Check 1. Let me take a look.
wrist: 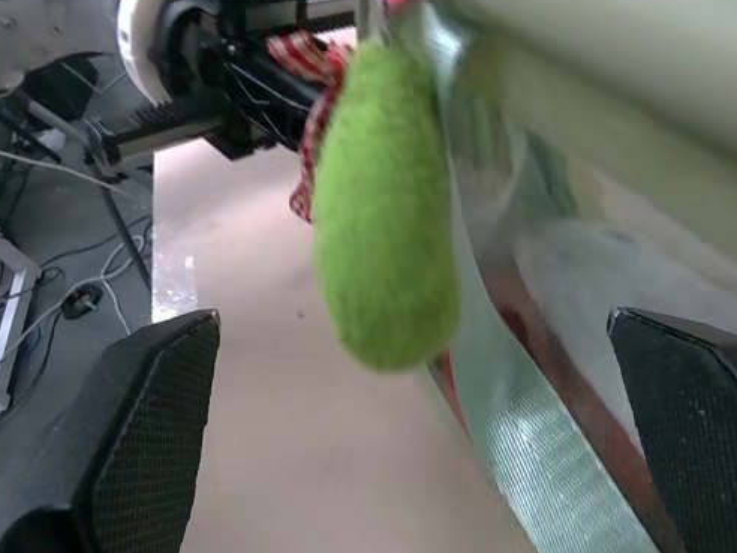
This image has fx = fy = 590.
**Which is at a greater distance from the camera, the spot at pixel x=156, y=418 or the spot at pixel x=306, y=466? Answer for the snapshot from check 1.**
the spot at pixel x=306, y=466

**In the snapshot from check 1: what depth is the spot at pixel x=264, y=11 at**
~182 mm

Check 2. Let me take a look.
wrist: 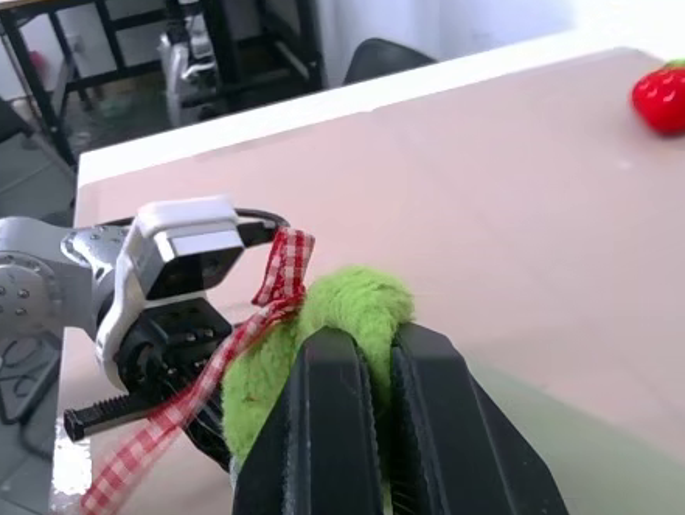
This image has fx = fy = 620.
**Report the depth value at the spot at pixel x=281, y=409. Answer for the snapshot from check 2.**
~74 mm

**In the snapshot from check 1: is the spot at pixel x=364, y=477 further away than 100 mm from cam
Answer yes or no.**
yes

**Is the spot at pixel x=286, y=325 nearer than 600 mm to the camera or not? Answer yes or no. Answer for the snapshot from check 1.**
yes

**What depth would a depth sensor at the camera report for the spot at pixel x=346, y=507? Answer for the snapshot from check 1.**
~190 mm

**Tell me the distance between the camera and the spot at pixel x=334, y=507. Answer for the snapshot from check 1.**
~192 mm

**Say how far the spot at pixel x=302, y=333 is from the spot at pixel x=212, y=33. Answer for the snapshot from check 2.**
~1309 mm

